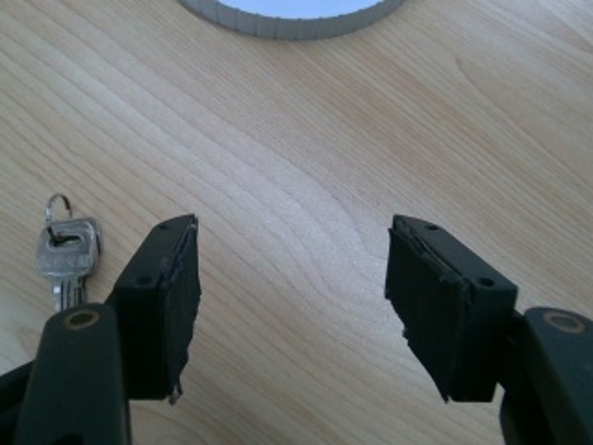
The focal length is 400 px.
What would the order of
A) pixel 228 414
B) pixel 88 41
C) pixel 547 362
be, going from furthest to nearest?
pixel 88 41, pixel 228 414, pixel 547 362

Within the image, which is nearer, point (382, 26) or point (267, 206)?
point (267, 206)

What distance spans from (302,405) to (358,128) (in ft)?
0.427

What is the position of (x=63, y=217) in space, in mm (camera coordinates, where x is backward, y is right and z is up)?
(-175, -107, 2)

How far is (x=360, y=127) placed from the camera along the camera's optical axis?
20.1 centimetres

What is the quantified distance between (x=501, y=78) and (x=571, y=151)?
5.0 cm

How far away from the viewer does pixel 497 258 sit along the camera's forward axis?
19.7 centimetres

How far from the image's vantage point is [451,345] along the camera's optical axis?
0.076m

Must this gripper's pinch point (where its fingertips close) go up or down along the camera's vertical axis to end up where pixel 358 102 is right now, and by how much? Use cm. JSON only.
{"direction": "up", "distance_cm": 6.6}

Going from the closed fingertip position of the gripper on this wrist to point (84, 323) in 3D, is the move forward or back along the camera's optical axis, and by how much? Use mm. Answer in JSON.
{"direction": "back", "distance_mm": 49}

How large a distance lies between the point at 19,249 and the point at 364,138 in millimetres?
169

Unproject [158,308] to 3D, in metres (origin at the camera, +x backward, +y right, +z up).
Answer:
(-0.068, -0.024, -0.015)

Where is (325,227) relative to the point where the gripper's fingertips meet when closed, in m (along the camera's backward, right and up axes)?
(-0.077, 0.015, 0.004)

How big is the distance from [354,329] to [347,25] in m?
0.147

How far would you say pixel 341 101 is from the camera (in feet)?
0.663

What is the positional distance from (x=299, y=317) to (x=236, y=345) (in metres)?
0.030

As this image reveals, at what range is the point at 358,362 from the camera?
0.181 meters

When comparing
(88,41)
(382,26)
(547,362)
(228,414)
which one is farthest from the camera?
(382,26)

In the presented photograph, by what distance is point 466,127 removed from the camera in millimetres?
208

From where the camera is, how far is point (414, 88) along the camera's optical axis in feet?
0.683

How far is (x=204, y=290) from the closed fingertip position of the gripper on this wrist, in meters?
0.079

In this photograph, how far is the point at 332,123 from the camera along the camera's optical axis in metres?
0.199

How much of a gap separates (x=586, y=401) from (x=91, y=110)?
0.203 meters

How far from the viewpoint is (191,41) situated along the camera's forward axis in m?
0.198

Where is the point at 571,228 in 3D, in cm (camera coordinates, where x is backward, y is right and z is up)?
(-20.5, 13.1, -0.3)

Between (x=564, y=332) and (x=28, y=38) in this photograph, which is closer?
(x=564, y=332)

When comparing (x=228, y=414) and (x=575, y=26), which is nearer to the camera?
(x=228, y=414)
